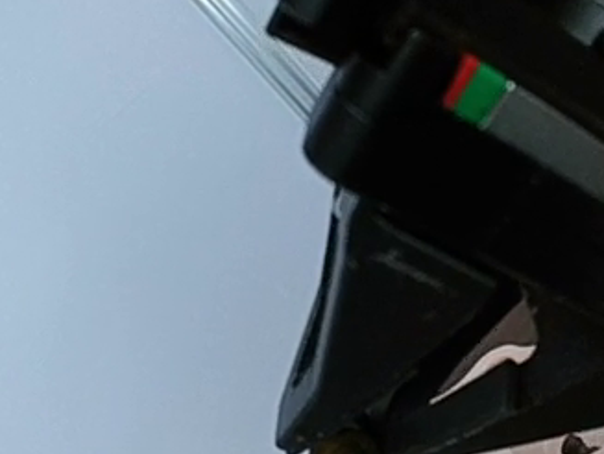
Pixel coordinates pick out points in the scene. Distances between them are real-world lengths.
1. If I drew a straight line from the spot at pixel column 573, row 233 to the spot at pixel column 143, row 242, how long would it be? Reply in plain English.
They're about 637 millimetres apart.
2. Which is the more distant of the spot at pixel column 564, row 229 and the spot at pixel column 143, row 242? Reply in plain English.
I'd go with the spot at pixel column 143, row 242.
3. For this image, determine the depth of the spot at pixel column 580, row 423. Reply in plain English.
Depth: 93 millimetres.
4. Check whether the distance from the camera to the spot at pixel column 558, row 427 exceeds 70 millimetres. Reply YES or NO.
YES
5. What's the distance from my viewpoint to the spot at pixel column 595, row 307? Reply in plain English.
About 74 millimetres from the camera.
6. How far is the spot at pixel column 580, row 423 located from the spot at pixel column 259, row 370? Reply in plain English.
Just about 623 millimetres.
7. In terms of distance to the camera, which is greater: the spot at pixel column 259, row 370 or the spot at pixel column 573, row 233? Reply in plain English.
My answer is the spot at pixel column 259, row 370.
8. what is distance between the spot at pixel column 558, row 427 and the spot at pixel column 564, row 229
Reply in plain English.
They're about 45 millimetres apart.
